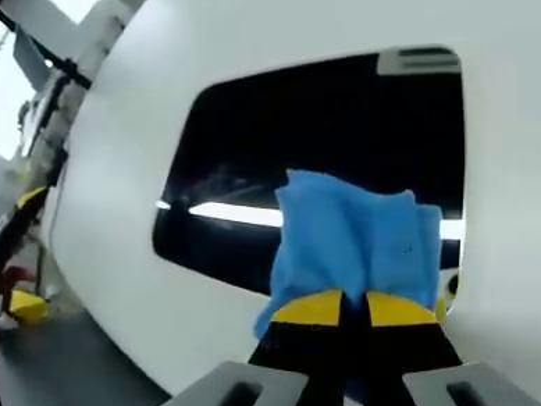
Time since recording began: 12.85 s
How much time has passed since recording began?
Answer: 12.85 seconds
Where along the depth axis is the spot at column 109, row 74, counting from the camera?
Answer: around 58.6 centimeters
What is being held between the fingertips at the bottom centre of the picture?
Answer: It is a folded blue cloth.
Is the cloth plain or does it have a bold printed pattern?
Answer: The cloth looks plain, with no bold printed pattern.
how far between the blue cleaning cloth at column 356, row 244 and the spot at column 262, row 188
Answer: around 8.3 centimeters
camera to the blue cleaning cloth at column 356, row 244 distance pls
Answer: around 11.5 centimeters
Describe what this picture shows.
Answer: A gripper with yellow-tipped black fingers holds a blue cloth over a glossy black panel set in a white surface, with a blurry cluttered area at the left.
How far off is the spot at column 344, row 288 from whoever took this picture?
Answer: around 11.1 centimeters
